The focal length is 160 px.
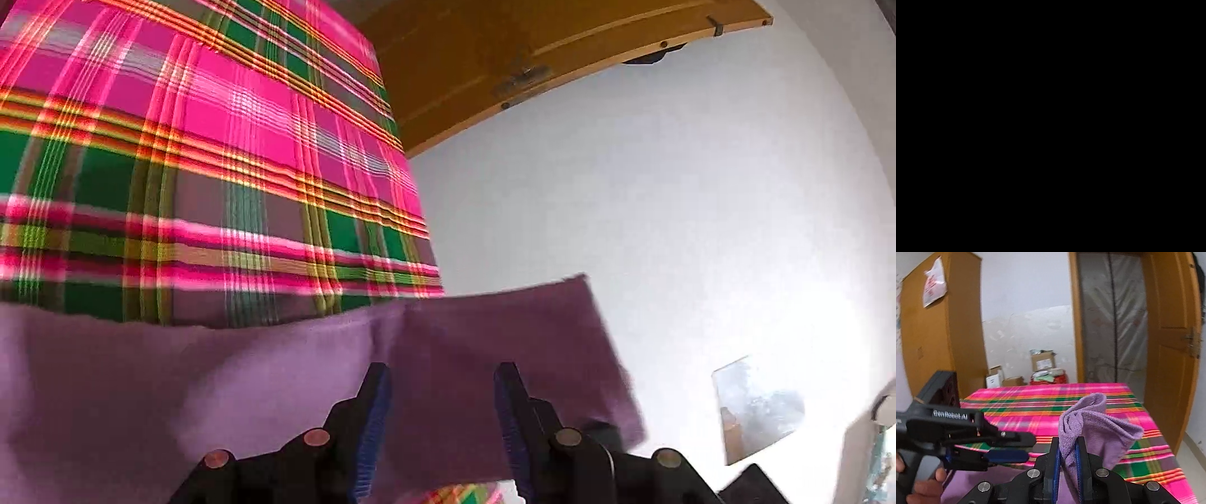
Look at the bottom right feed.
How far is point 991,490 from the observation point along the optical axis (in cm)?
6.0

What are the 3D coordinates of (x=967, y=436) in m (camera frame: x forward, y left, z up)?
(0.143, 0.087, -0.057)

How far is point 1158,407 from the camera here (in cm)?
130.1

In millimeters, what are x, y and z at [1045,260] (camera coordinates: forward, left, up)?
(1340, 98, 1208)

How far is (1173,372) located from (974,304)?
1.906 m

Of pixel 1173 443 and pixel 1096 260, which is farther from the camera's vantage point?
pixel 1096 260

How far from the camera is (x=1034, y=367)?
150.9 cm

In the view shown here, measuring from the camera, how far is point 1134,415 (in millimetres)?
425

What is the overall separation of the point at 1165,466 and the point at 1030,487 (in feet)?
1.005

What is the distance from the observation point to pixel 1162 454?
0.256 m

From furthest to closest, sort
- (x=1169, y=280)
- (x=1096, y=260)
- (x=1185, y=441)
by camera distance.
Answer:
(x=1096, y=260) → (x=1185, y=441) → (x=1169, y=280)

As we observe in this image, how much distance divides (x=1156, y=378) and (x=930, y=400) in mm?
1719

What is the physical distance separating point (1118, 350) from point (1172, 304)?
3.026ft

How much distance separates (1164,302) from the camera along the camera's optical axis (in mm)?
1027

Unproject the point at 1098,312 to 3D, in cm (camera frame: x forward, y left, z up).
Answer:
(166.8, -50.6, 75.0)

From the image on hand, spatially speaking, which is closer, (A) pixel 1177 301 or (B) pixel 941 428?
(B) pixel 941 428

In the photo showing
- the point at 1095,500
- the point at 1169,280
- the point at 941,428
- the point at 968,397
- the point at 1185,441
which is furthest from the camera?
the point at 1185,441

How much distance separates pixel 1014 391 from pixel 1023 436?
23.72 inches

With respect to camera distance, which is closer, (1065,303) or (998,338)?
(1065,303)

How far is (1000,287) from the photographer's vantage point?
1.470 meters

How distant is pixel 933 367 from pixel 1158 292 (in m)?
2.117

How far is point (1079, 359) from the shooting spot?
5.145 feet

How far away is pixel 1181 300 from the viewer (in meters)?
0.739
